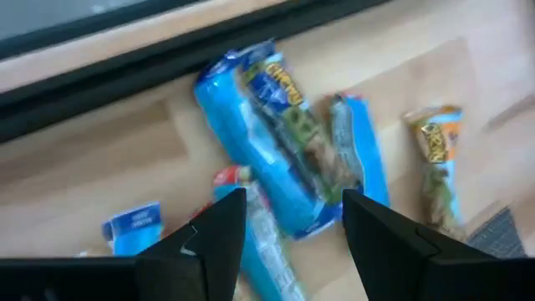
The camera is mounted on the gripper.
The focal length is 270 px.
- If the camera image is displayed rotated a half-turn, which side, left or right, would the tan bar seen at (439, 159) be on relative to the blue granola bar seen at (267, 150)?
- Left.
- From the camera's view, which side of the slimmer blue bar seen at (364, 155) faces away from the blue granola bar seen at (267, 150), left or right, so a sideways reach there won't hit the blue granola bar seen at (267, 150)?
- Right.
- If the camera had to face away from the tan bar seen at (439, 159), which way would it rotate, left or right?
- Left.
